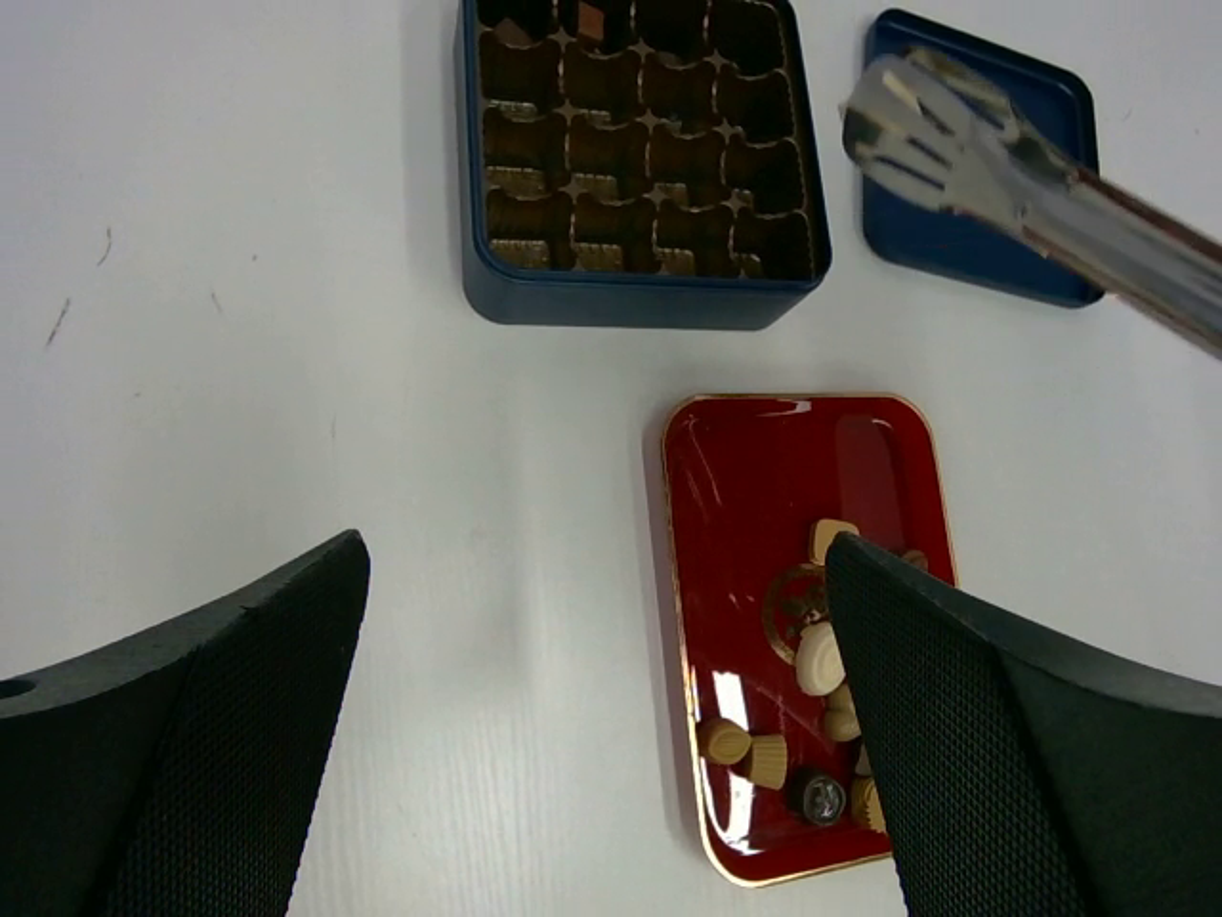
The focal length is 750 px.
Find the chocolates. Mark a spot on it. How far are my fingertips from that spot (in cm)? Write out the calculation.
Where the fingertips would meet: at (595, 554), depth ≈ 14.9 cm
Chocolates: at (821, 660), depth ≈ 38.4 cm
Ahead = object depth - fingertip depth = 38.4 - 14.9 = 23.5 cm
Right of the fingertips ≈ 11.1 cm
Down from the fingertips ≈ 8.3 cm
Total distance = √(ahead² + right² + down²) = √(23.5² + 11.1² + 8.3²) = 27.3 cm
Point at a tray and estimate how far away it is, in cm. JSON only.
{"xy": [764, 469], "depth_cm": 41.0}
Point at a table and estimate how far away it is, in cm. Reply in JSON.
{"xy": [287, 383], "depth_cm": 35.2}
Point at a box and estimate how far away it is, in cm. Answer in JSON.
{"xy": [640, 153], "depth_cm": 38.6}
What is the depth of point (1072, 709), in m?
0.072
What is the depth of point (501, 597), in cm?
35.9
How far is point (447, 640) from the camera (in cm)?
34.8
